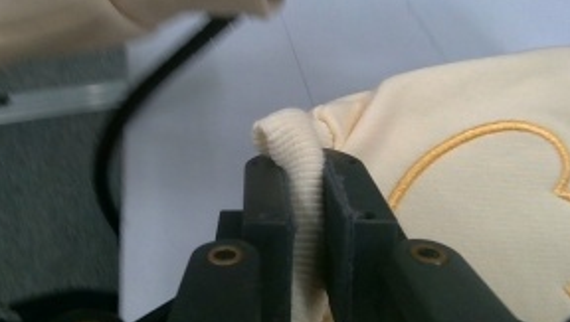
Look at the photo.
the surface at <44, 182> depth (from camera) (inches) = 38
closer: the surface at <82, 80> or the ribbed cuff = ribbed cuff
